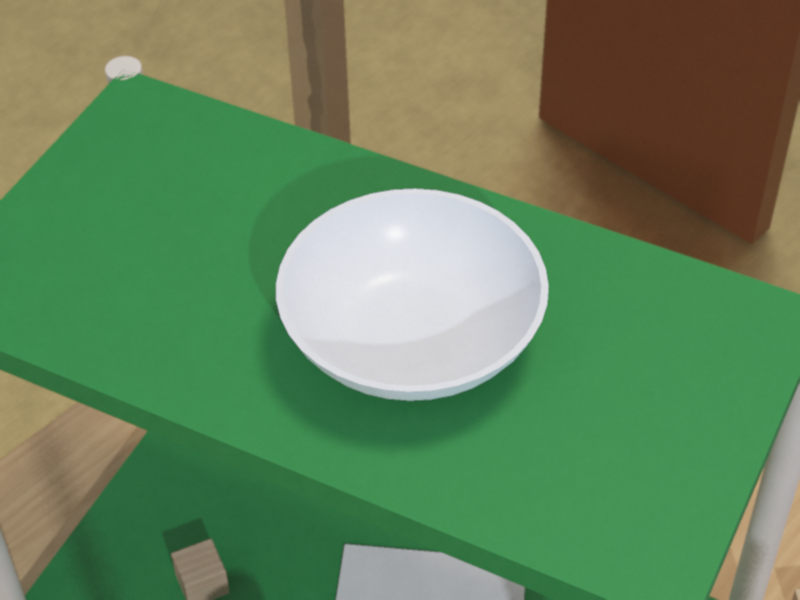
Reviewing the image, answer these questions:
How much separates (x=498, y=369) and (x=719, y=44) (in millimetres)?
1436

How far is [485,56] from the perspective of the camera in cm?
246.1

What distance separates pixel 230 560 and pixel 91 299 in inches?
10.81

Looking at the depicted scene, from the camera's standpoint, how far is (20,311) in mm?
736

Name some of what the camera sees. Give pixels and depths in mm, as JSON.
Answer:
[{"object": "cube", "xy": [200, 572], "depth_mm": 928}]

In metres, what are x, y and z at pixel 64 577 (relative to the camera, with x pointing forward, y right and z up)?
(0.956, -0.201, -0.166)

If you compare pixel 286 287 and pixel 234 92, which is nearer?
pixel 286 287

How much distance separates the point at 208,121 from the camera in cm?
82.1

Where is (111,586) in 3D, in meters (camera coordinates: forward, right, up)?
(0.951, -0.172, -0.171)

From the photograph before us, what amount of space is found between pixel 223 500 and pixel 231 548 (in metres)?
0.036

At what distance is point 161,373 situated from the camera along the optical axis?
27.99 inches

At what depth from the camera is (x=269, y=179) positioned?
2.599 ft

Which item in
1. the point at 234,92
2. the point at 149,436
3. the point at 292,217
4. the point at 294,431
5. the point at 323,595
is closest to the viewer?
the point at 294,431

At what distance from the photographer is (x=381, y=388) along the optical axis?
66.0cm

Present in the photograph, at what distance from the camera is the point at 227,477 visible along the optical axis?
1003mm

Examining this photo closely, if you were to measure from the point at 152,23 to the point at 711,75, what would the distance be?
3.062 feet

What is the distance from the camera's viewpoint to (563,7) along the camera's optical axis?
2182 mm

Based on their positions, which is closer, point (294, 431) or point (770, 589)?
point (294, 431)
